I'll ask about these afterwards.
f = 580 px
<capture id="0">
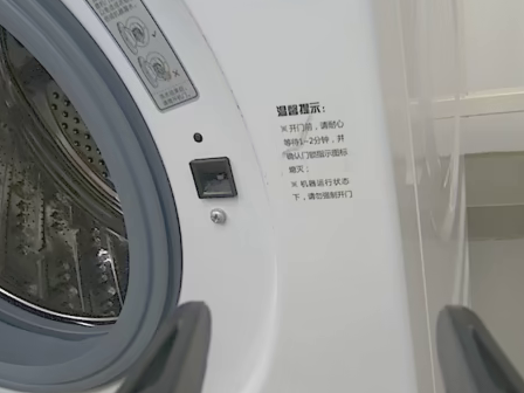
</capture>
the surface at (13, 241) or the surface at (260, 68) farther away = surface at (13, 241)
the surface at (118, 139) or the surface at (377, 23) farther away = surface at (118, 139)
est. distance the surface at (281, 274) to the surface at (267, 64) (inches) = 3.7
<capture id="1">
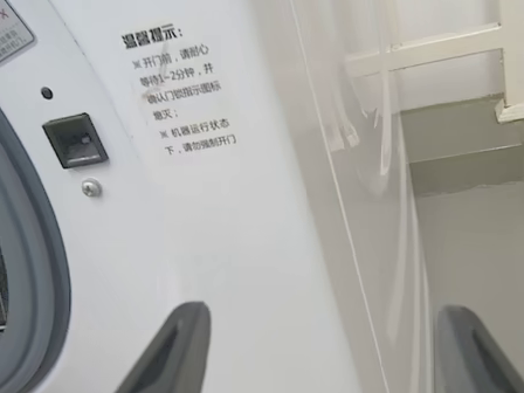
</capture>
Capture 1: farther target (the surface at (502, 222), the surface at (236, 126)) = surface at (502, 222)
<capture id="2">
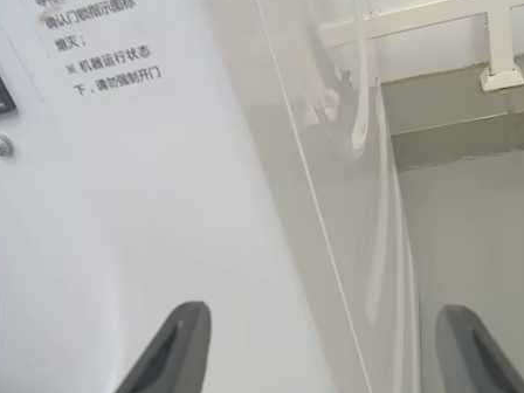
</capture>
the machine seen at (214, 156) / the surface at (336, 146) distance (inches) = 4.4
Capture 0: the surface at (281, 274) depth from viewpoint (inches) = 10.1
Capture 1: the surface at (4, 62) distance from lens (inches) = 8.5
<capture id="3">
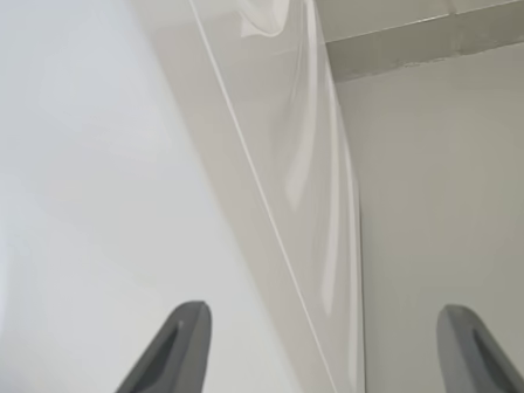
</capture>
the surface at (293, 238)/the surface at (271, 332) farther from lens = surface at (293, 238)
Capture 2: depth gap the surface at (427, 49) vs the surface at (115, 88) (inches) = 25.8
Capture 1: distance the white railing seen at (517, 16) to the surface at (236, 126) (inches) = 27.2
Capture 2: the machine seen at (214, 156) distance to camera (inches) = 6.3
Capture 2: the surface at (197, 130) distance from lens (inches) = 6.2
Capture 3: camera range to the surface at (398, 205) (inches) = 23.5
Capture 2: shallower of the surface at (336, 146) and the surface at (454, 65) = surface at (336, 146)
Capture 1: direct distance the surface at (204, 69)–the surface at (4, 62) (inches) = 3.4
